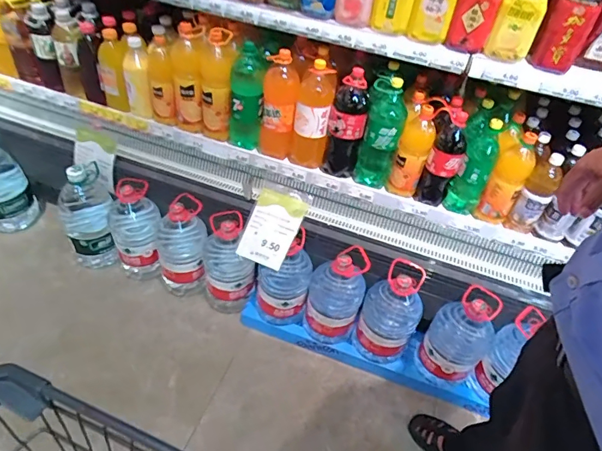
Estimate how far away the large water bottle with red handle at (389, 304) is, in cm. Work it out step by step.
Opposite edges: (409, 260), (375, 361)
Actual span ≈ 30.1 cm
Span in pixels = √((409 - 375)² + (361 - 260)²) = 107 px
Focal length ≈ 440 px
Distance from the camera = focal length × actual span / span in pixels = 440 × 30.1 / 107 = 123.8 cm
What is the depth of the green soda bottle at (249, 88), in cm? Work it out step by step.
Opposite edges: (250, 40), (243, 148)
Actual span ≈ 32.8 cm
Span in pixels = √((250 - 243)² + (148 - 40)²) = 108 px
Distance from the camera = focal length × actual span / span in pixels = 440 × 32.8 / 108 = 133.6 cm
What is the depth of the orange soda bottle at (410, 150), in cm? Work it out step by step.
Opposite edges: (430, 104), (395, 194)
Actual span ≈ 27.4 cm
Span in pixels = √((430 - 395)² + (194 - 104)²) = 97 px
Distance from the camera = focal length × actual span / span in pixels = 440 × 27.4 / 97 = 124.3 cm
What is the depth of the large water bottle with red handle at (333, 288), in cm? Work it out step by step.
Opposite edges: (354, 245), (326, 343)
Actual span ≈ 29.9 cm
Span in pixels = √((354 - 326)² + (343 - 245)²) = 102 px
Distance from the camera = focal length × actual span / span in pixels = 440 × 29.9 / 102 = 129.0 cm
